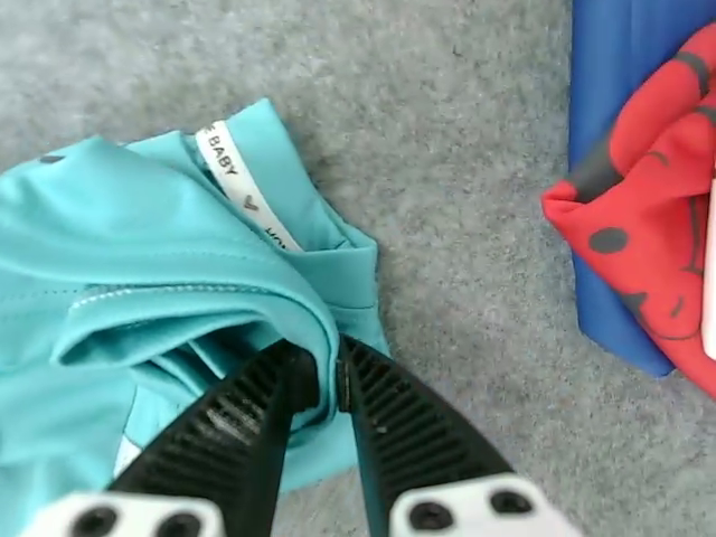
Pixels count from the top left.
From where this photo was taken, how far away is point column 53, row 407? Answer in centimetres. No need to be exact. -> 16 centimetres.
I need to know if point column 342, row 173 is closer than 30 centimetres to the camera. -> Yes.
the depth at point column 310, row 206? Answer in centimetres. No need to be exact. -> 16 centimetres.
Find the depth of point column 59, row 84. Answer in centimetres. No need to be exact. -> 17 centimetres.
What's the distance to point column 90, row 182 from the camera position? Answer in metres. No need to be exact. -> 0.14 metres.
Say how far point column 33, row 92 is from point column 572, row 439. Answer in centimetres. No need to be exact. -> 23 centimetres.
